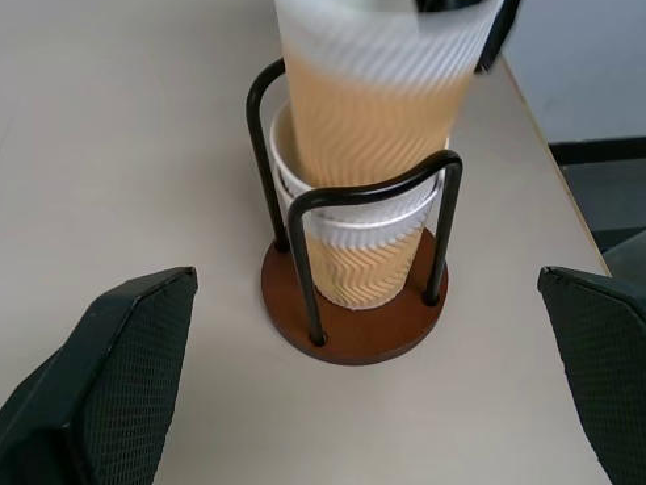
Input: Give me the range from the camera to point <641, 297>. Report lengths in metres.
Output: 0.078
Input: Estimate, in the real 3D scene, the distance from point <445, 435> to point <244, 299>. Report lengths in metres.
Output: 0.126
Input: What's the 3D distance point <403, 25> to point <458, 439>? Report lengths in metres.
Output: 0.192
